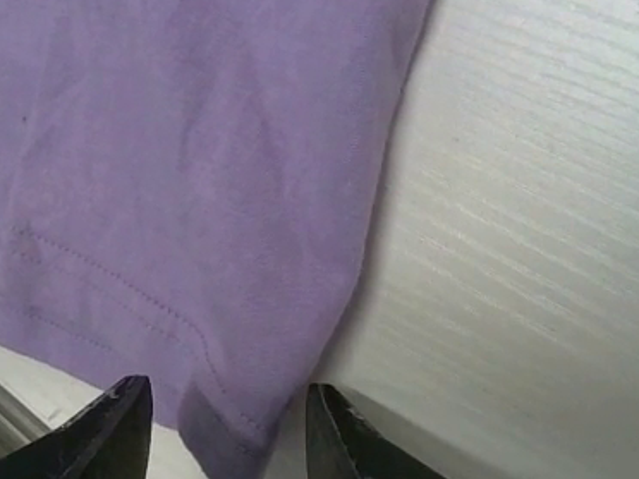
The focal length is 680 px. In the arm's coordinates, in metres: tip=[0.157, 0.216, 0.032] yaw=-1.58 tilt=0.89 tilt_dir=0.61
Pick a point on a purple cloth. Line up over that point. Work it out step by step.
Purple cloth: at (100, 121)
Going straight down, the gripper lands at: (259, 386)
Gap right in the image ≈ -0.054 m
Gap up in the image ≈ 0.063 m
Image right, in the arm's axes = (cos(yaw), sin(yaw)) = (cos(-1.58), sin(-1.58)) = (-0.009, -1.000)
Image up, in the arm's axes = (-sin(yaw), cos(yaw)) = (1.000, -0.009)
Move = gap right * image right + gap up * image up = -0.054 * (-0.009, -1.000) + 0.063 * (1.000, -0.009) = (0.063, 0.053) m
Target = tip + move = (0.157, 0.216) + (0.063, 0.053) = (0.220, 0.269) m
Length of the move = sqrt(0.063^2 + 0.053^2) = 0.082 m
Lined up before moving (within 0.02 m)? 0.082 >= 0.02, so no
